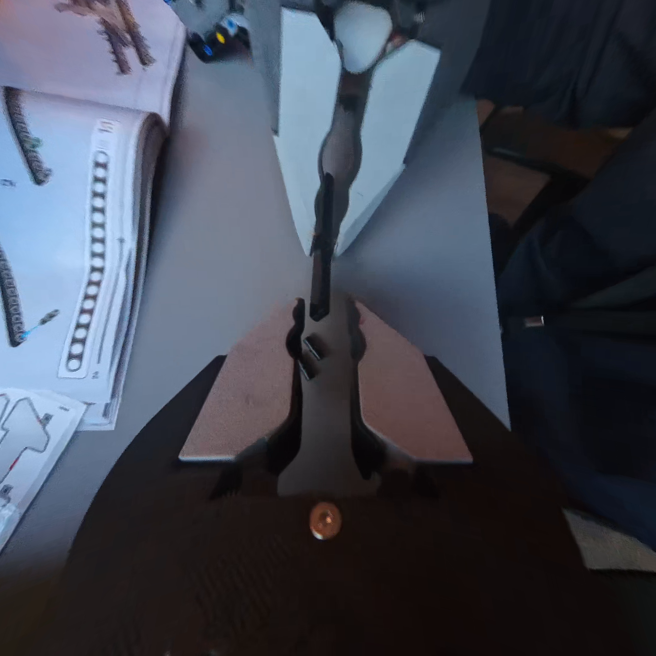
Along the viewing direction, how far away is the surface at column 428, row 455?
I'd estimate 6.4 cm.

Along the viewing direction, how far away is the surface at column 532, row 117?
I'd estimate 37.7 cm.

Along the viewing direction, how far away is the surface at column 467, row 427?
I'd estimate 7.1 cm.

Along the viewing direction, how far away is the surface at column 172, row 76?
I'd estimate 20.1 cm.

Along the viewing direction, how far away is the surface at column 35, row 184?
I'd estimate 14.6 cm.

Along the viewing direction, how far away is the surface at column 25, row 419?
I'd estimate 13.5 cm.

